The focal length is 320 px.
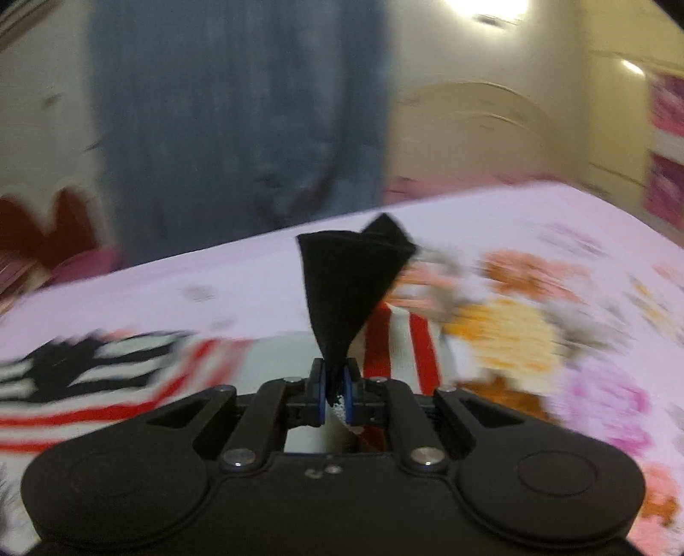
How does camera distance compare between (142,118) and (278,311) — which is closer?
(278,311)

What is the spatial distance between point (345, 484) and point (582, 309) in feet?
1.13

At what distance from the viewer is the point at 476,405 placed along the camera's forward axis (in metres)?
0.08

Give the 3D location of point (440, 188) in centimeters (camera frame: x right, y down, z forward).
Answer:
(54.1, -54.3, 154.0)

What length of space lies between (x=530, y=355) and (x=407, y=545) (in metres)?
0.26

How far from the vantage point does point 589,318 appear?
257 mm

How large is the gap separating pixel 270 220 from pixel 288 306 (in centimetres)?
122.8

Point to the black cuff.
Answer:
(351, 282)

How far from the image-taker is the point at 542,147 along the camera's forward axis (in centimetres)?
162.3

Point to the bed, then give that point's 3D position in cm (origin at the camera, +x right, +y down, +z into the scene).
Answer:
(214, 278), at (-16.8, -2.0, 42.0)

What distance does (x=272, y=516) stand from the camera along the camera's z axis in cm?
4.2

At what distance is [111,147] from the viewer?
114.4 centimetres

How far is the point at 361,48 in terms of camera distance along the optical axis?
3.711ft

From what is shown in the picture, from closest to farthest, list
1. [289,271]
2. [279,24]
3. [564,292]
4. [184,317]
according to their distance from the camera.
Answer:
[564,292] < [184,317] < [289,271] < [279,24]

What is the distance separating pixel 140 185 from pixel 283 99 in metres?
0.79

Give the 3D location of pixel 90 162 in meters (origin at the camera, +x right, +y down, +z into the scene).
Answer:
(-1.271, -0.675, 1.191)

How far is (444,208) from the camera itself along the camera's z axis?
0.52 meters

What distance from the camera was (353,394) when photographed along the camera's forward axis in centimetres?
10.1

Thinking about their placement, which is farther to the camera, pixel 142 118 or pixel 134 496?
pixel 142 118
